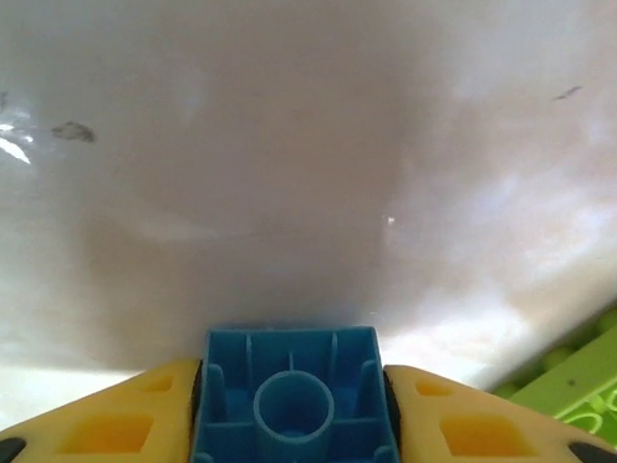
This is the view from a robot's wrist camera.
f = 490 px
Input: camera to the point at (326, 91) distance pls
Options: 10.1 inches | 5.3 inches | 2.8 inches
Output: 2.8 inches
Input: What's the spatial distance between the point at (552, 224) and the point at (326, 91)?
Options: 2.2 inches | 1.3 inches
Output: 2.2 inches
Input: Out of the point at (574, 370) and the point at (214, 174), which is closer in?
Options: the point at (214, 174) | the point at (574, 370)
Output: the point at (214, 174)
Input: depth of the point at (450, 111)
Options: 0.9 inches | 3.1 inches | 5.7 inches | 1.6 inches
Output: 3.1 inches
